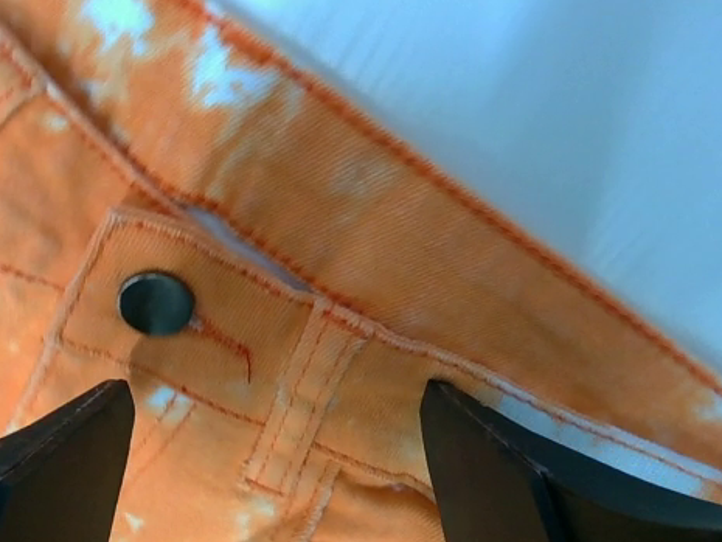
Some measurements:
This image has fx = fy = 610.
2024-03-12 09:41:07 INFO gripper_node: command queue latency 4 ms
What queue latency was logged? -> The logged command queue latency was 4 ms.
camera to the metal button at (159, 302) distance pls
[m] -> 0.141
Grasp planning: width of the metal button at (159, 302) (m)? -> 0.018
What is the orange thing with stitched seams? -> It is an orange denim-like garment with faded, pale patches.
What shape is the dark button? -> Round
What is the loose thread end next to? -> The belt loop
